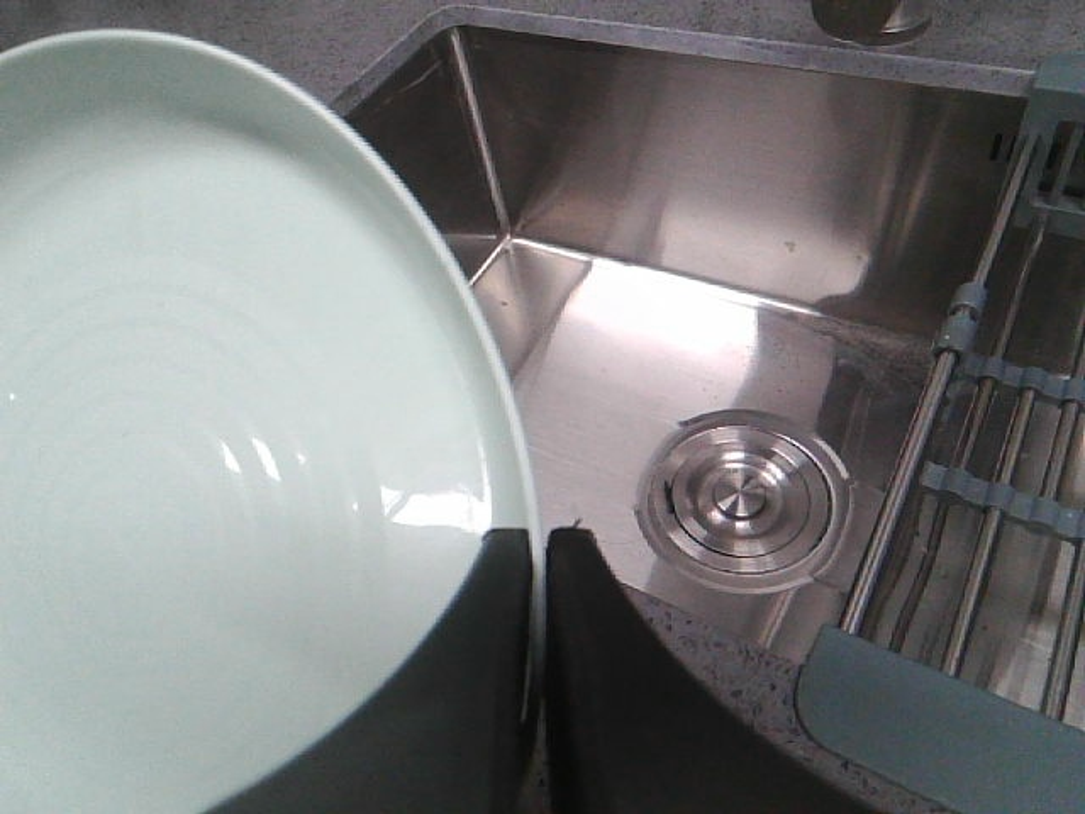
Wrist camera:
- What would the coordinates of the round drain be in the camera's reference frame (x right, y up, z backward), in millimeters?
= (134, -75, -550)
